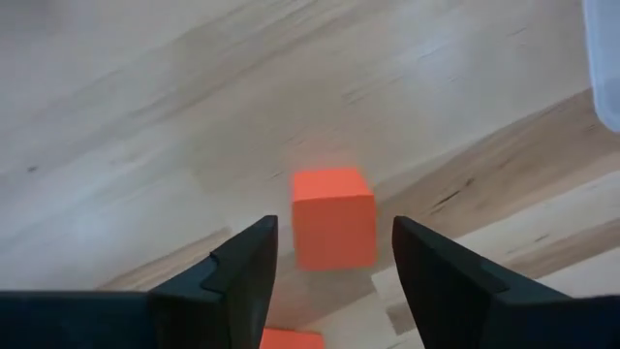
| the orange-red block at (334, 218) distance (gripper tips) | 0.005 metres |
